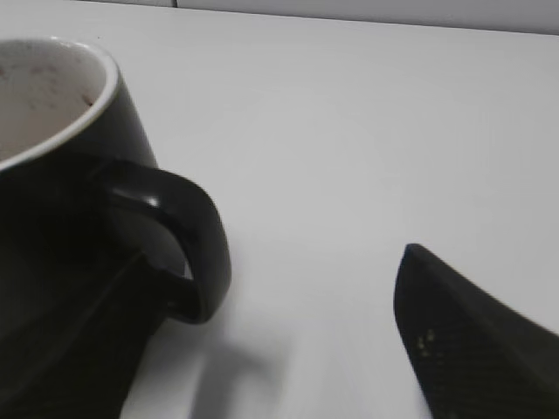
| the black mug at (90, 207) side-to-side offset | Left by 47 mm |
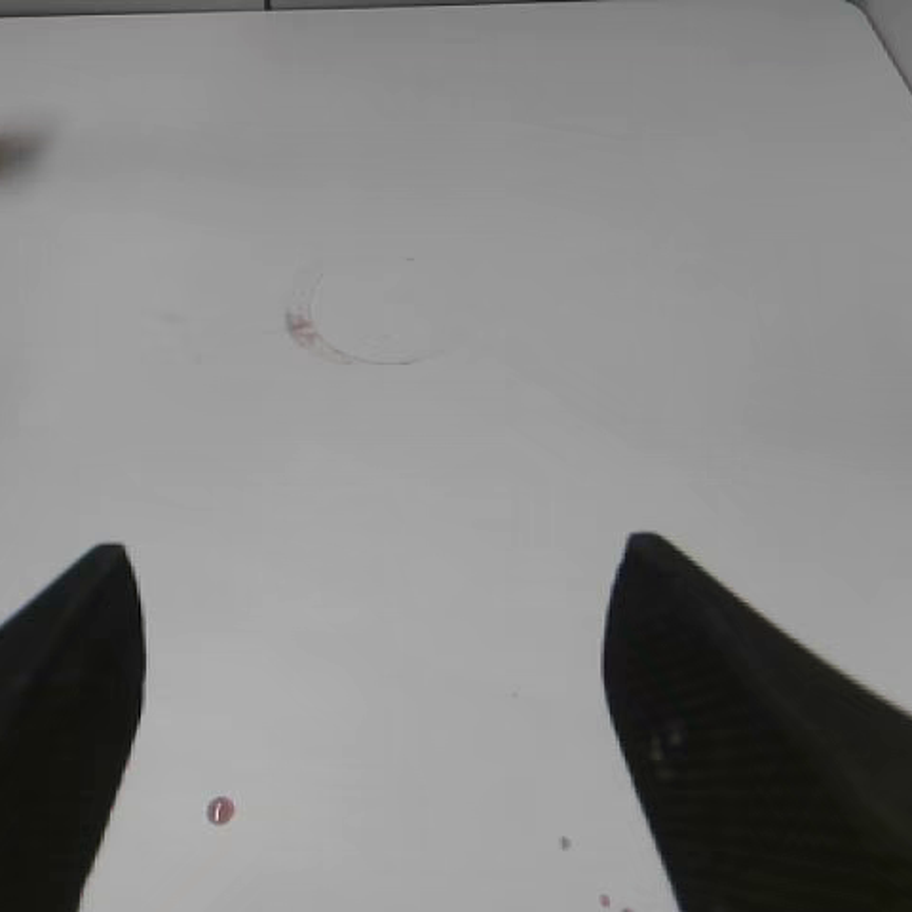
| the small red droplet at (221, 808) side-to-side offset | Left by 51 mm |
